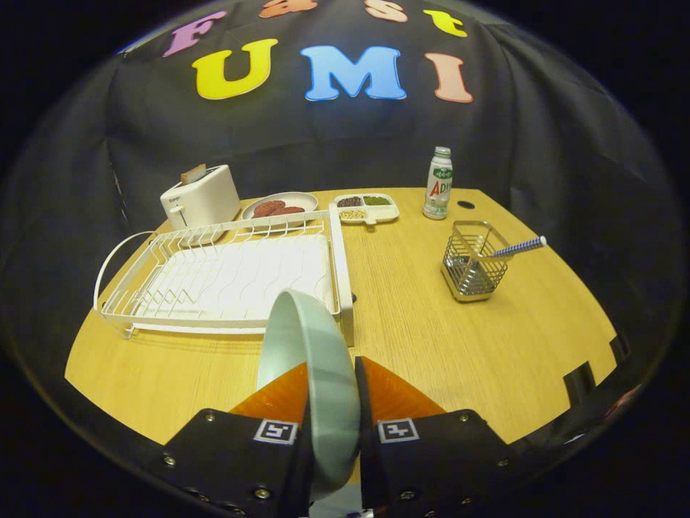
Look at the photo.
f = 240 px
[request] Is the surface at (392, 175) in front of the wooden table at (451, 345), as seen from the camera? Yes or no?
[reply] No.
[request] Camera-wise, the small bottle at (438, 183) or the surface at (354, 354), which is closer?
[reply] The surface at (354, 354), it seems.
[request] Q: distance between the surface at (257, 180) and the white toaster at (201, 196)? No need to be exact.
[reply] About 402 mm.
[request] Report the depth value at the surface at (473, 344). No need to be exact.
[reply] Estimated at 245 mm.
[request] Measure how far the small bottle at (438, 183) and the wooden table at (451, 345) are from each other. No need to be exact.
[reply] I get 409 mm.
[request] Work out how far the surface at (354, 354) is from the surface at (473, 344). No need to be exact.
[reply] It comes to 150 mm.
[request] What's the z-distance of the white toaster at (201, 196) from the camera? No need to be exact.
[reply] Estimated at 428 mm.
